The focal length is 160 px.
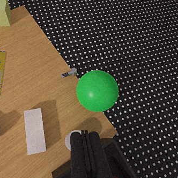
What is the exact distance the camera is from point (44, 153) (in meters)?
0.243

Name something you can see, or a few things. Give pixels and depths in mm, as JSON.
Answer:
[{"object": "block", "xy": [34, 131], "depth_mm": 231}, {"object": "ball", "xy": [97, 90], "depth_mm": 225}]

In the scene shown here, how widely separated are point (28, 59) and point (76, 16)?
146 millimetres

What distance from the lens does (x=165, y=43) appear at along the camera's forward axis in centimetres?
37.2

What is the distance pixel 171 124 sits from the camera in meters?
0.314

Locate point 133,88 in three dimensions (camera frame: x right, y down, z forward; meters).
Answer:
(0.083, -0.002, 0.316)

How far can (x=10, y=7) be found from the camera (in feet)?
0.981

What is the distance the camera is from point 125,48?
340 mm

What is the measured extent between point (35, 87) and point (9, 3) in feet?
0.648

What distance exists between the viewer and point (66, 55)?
30.0 centimetres

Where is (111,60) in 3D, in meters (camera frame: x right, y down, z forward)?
(0.044, -0.060, 0.323)

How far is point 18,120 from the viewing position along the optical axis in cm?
24.5

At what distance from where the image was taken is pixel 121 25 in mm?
357
